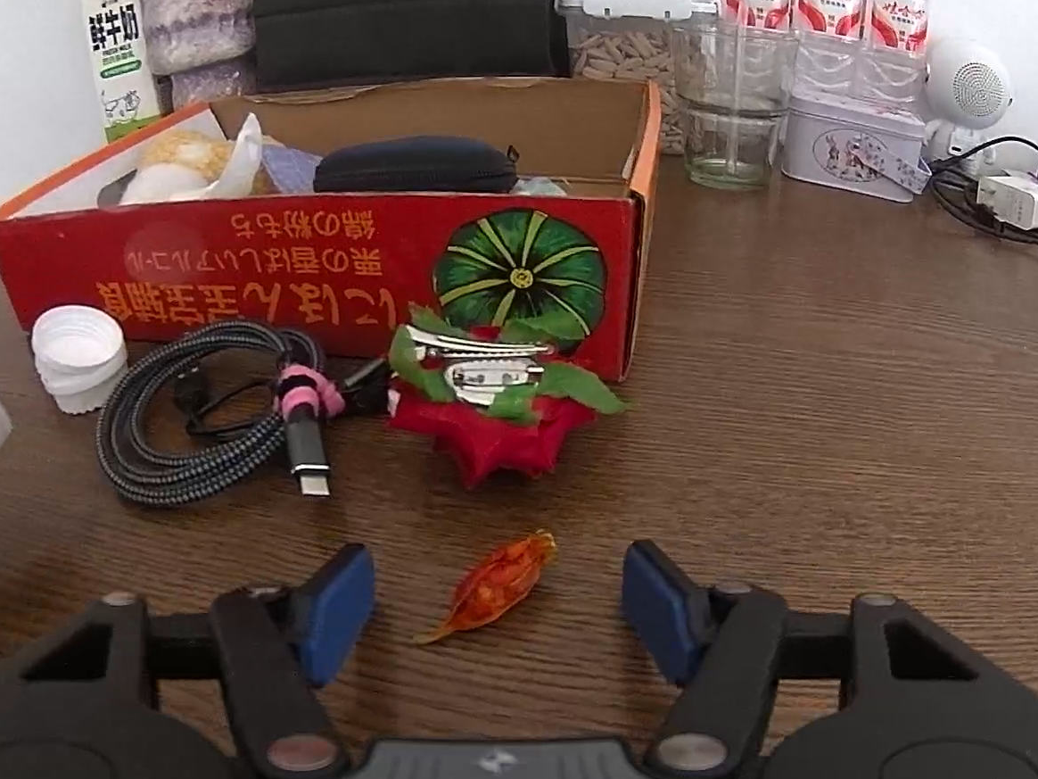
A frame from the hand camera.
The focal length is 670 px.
Report x, y, z in cm for the red flower hair clip, relative to the camera, with axes x right, y down, z forward.
(0.0, 0.2, 18.1)

I need the 3D location of the small orange dried petal in the camera's coordinate frame (x right, y down, z forward). What is it in cm?
(0.0, 4.4, 15.5)

